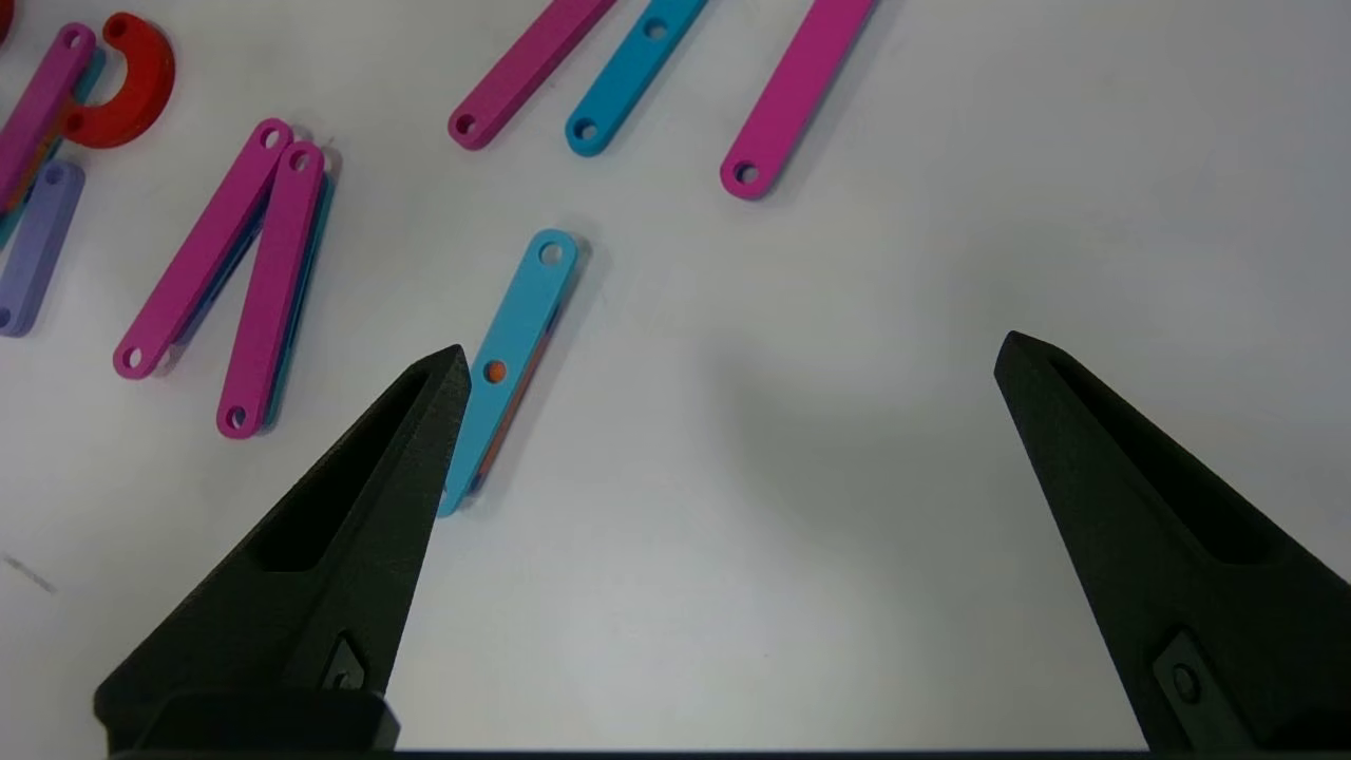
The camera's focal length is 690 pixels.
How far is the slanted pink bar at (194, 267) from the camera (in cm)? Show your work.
Physical span ≈ 12.9 cm
Edge pixels: (126, 377), (284, 124)
Apparent span = √((284 − 126)² + (377 − 124)²) = 298 px
Distance = focal length × physical span / apparent span = 690 × 12.9 / 298 = 29.9 cm
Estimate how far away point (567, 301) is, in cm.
27.3
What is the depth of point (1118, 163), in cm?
24.4
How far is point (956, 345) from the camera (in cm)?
24.4
